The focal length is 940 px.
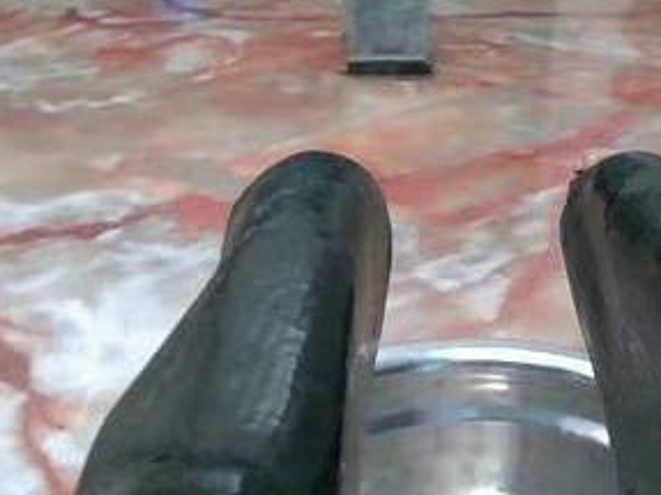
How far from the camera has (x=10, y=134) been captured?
533 mm

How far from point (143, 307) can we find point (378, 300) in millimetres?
283

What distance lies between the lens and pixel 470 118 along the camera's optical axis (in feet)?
1.808

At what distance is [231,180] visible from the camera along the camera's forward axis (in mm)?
468

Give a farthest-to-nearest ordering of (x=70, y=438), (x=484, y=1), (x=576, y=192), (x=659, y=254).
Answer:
(x=484, y=1) > (x=70, y=438) > (x=576, y=192) > (x=659, y=254)

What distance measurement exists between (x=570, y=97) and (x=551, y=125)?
5.9 centimetres

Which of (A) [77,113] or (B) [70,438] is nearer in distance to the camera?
(B) [70,438]

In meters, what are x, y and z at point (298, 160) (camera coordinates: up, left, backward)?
(0.009, 0.003, -0.101)

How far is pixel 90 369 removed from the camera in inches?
12.79

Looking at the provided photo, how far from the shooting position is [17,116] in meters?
0.560

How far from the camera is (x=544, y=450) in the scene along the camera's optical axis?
231mm

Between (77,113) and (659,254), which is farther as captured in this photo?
(77,113)

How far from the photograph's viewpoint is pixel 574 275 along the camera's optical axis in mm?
103

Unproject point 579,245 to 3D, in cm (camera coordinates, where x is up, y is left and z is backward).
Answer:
(0.0, -2.7, -10.0)

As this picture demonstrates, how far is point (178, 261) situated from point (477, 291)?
12.4 centimetres

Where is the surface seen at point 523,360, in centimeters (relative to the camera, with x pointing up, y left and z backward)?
(-2.9, -5.0, -23.5)

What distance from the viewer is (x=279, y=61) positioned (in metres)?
0.661

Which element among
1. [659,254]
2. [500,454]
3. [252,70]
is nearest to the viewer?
[659,254]

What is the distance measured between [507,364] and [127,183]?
28.0 cm

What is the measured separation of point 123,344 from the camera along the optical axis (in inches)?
13.28

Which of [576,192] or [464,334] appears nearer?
[576,192]

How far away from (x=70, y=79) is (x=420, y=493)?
0.463 metres

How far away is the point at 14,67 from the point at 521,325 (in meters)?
0.439
